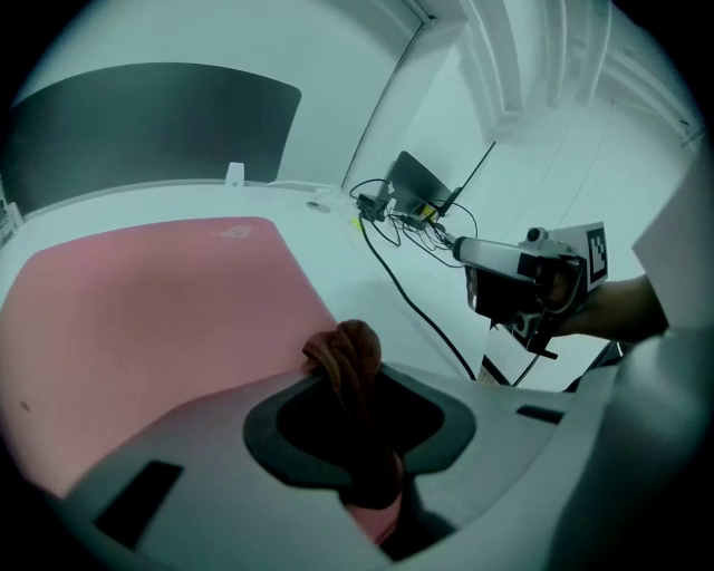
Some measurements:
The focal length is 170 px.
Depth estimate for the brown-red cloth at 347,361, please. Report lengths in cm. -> approx. 9.0cm
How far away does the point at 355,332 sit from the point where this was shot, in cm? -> approx. 10.1cm
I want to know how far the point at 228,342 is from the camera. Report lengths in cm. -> approx. 11.2cm
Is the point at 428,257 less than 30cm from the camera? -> no
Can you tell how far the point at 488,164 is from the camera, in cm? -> approx. 102.0cm
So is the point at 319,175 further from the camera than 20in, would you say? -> yes
